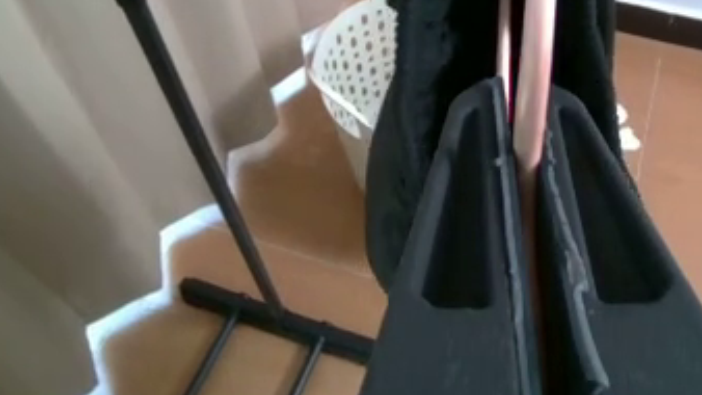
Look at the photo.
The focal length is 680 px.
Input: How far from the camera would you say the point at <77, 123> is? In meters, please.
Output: 0.954
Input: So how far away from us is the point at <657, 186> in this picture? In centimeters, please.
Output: 131.8
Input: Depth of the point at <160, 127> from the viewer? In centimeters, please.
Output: 109.2
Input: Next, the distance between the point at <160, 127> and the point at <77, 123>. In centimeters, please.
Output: 15.4
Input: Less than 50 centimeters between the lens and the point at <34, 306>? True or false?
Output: False
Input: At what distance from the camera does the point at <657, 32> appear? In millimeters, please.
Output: 1549
